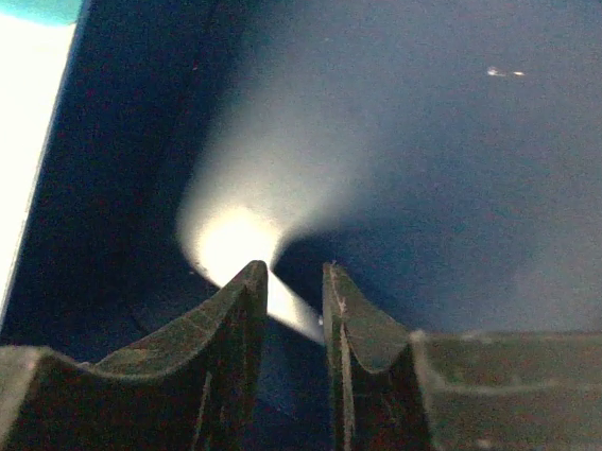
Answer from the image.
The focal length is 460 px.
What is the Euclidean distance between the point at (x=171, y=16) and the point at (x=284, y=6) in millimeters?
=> 33
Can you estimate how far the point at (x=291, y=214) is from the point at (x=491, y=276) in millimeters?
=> 64
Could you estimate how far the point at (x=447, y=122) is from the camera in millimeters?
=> 130
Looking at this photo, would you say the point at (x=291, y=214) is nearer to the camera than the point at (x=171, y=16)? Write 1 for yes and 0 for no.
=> 0
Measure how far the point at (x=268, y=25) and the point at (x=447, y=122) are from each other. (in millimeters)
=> 61
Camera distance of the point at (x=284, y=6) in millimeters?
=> 135
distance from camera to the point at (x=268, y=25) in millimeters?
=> 139
